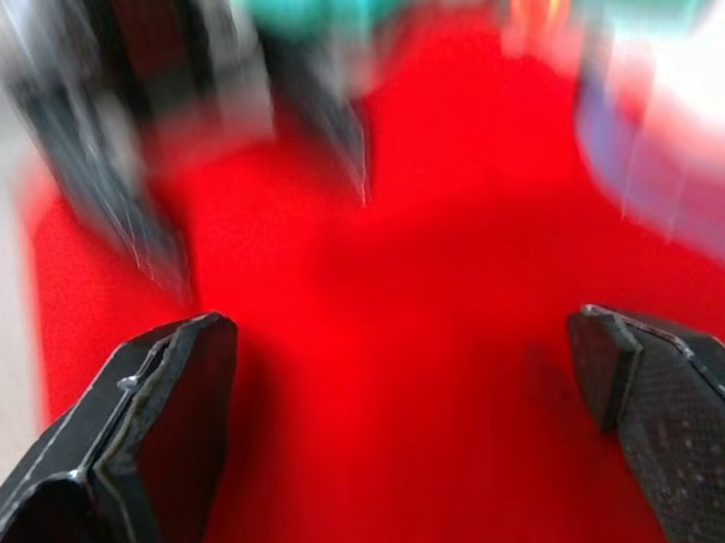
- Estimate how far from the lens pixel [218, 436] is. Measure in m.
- About 0.081 m.
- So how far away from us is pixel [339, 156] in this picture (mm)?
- Estimated at 141 mm.
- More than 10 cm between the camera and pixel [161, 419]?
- No
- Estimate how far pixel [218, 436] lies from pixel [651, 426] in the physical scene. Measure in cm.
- roughly 7.0 cm
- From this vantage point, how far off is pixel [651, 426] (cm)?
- I'd estimate 7.5 cm.
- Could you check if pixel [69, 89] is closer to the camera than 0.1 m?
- No
